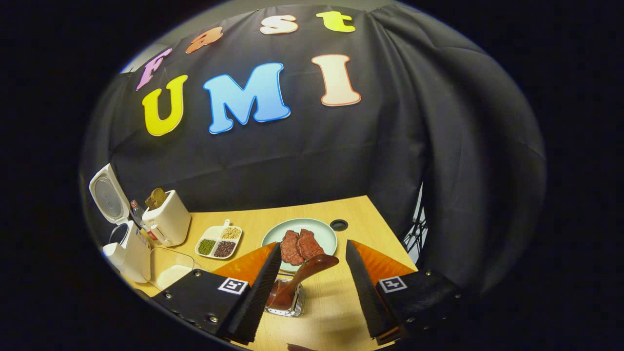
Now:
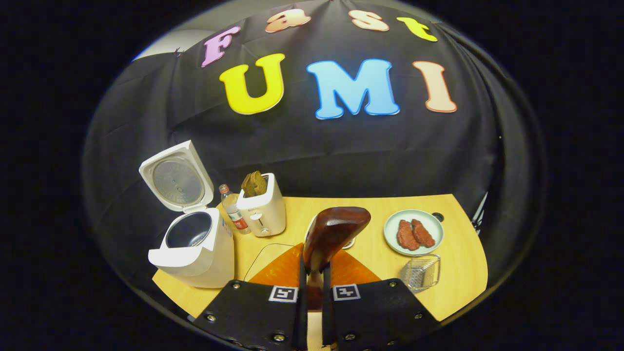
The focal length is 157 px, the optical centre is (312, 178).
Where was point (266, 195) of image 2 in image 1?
[160, 208]
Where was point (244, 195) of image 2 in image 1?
[149, 209]
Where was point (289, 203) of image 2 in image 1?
[194, 218]
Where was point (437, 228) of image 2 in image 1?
[331, 238]
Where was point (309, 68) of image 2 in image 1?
[205, 85]
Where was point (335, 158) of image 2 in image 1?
[229, 171]
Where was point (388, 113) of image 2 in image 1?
[278, 117]
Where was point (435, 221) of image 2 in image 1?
[329, 230]
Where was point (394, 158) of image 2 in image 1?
[288, 164]
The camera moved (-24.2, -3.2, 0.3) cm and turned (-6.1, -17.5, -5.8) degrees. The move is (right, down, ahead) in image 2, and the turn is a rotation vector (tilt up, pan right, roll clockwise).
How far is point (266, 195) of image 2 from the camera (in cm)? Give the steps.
Match in image 1: (160, 208)
Lens distortion: too large to triangulate
Depth by eye ≈ 44.8 cm
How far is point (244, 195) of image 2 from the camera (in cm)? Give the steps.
Match in image 1: (149, 209)
Lens distortion: too large to triangulate
Depth by eye ≈ 46.3 cm
